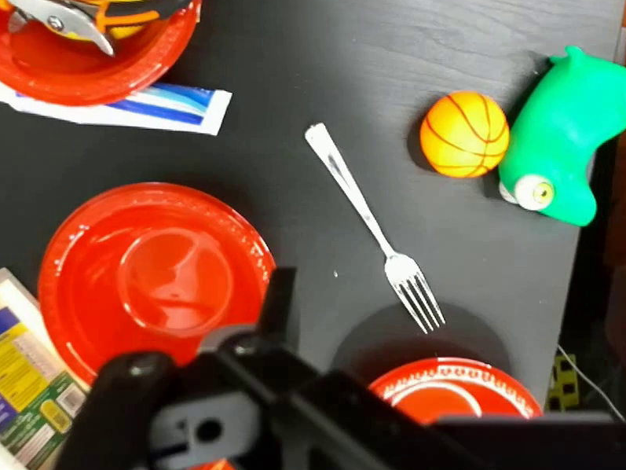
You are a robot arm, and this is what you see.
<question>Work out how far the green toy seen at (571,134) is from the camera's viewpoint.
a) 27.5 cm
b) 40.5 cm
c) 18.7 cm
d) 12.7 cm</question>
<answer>b</answer>
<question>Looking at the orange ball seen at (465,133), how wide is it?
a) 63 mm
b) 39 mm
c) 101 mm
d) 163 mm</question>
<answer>a</answer>
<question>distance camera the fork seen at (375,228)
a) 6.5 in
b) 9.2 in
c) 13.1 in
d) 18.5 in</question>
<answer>d</answer>
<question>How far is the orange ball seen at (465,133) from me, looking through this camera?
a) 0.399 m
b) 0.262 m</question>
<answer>a</answer>
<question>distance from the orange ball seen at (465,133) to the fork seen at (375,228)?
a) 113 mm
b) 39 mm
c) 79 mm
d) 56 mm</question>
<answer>a</answer>
